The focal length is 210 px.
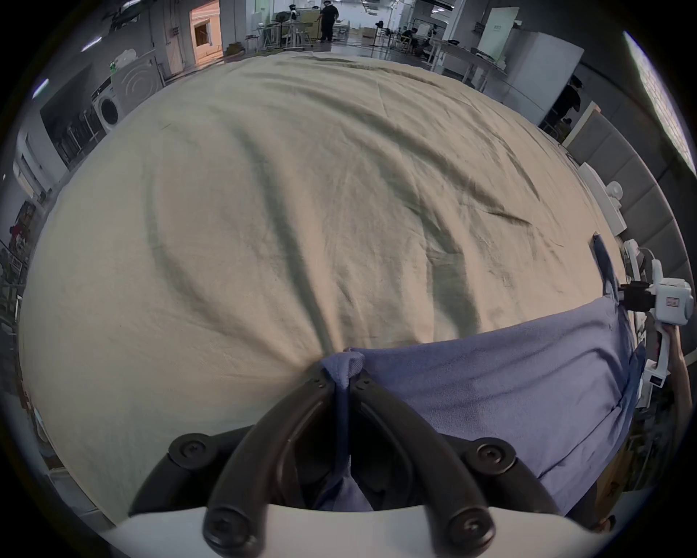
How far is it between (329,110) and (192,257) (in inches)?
7.83

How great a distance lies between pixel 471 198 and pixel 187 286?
21.2cm

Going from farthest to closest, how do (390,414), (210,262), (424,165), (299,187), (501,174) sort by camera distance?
(501,174) > (424,165) > (299,187) > (210,262) > (390,414)

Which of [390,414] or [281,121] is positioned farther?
[281,121]

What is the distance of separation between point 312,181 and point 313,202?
2.0 cm

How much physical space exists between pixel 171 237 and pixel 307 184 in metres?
0.10

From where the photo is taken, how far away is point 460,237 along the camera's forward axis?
4.97 inches

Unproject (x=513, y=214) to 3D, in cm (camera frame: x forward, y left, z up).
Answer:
(14.8, -15.5, 6.2)

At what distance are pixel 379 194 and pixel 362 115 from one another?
0.13m

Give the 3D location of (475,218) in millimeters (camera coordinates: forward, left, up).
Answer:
(137, -99, 48)

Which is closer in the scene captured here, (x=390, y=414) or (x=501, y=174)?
(x=390, y=414)

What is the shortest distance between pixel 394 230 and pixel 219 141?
181mm

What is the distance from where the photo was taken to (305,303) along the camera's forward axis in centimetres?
10.4

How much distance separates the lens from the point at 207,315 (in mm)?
91

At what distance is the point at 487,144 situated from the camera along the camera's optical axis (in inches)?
7.98

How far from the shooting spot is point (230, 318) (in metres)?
0.09

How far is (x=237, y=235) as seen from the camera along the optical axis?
0.11 metres

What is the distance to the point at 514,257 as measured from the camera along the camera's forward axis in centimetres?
13.1

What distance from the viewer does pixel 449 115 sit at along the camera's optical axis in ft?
0.73

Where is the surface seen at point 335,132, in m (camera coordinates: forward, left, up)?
(0.155, 0.011, 0.132)

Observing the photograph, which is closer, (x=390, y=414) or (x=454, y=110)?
(x=390, y=414)

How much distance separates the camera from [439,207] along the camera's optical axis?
0.13 metres

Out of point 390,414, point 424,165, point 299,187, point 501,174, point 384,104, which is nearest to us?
point 390,414
